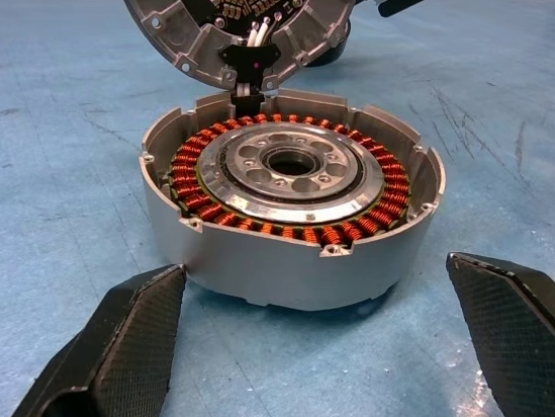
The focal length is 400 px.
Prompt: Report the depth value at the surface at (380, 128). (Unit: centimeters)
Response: 14.9 cm from the camera.

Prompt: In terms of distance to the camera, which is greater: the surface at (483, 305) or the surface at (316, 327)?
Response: The more distant is the surface at (316, 327).

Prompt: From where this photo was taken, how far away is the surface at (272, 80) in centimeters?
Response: Estimated at 15.5 cm.

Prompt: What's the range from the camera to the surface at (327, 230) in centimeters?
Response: About 10.9 cm from the camera.

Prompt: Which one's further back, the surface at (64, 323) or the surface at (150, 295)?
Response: The surface at (64, 323) sits farther back.

